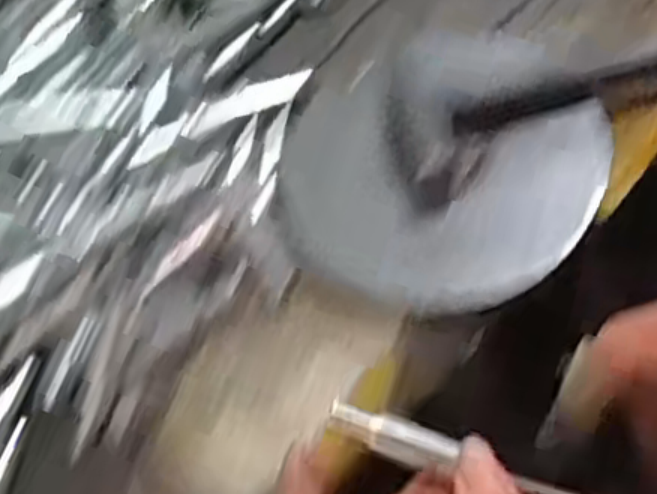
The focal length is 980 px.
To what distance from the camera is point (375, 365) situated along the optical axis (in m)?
0.355

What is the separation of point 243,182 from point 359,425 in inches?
4.56

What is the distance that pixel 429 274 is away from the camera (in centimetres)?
36.5

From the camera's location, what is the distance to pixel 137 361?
0.367 meters

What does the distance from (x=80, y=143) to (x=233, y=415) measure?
0.382 ft

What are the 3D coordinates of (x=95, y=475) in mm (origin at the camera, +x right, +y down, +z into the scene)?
(-77, 76, 357)

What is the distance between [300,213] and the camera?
38.6cm

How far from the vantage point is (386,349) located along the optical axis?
35.6 centimetres

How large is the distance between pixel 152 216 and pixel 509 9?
18.7 cm

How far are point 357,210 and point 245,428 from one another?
90mm

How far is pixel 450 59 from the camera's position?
1.345 ft

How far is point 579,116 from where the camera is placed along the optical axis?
38.7cm

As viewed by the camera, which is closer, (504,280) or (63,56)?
(504,280)

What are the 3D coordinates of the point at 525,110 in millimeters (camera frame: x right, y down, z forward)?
(80, -55, 389)

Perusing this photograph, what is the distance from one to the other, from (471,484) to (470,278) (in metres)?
0.086

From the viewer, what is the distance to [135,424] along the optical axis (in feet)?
1.182

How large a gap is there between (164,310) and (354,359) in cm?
7.2

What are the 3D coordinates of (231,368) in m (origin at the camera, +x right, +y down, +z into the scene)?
(-0.033, 0.043, 0.366)

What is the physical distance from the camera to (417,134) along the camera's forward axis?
38.9 centimetres
